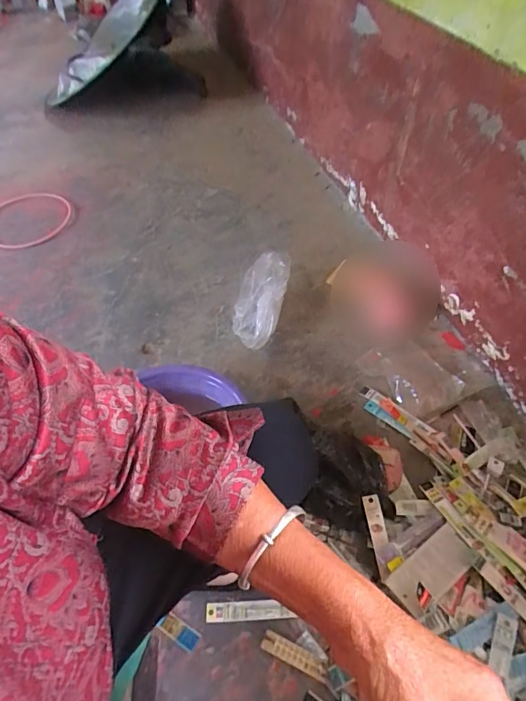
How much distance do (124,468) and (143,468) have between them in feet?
0.04

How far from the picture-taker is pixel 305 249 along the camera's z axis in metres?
1.26

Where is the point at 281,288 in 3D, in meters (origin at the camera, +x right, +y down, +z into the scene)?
(0.042, -0.143, 1.010)

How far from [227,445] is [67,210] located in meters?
1.18

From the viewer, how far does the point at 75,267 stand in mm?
1103

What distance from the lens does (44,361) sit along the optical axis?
0.24m

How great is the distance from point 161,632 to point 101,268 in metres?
0.87

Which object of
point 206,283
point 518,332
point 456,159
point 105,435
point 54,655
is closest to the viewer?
point 54,655

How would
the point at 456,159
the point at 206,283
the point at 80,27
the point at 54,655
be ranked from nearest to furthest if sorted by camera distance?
the point at 54,655 < the point at 456,159 < the point at 206,283 < the point at 80,27

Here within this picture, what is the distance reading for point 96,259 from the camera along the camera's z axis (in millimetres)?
1196

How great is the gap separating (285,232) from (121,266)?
0.46 m

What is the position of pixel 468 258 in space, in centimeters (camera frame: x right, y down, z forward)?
(44.9, -20.2, 95.6)

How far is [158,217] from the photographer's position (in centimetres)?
125.5

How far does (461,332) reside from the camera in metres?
1.01

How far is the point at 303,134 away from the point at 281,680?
6.582 ft

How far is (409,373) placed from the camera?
0.93 metres

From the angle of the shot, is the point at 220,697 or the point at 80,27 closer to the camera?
the point at 220,697

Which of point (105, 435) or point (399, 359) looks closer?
point (105, 435)

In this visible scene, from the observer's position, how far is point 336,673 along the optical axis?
61.1 cm

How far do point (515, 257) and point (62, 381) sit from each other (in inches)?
32.93

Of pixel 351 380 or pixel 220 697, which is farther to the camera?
pixel 351 380

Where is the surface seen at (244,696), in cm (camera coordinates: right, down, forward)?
(-2.5, 48.0, 60.5)

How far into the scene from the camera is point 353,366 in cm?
96.7
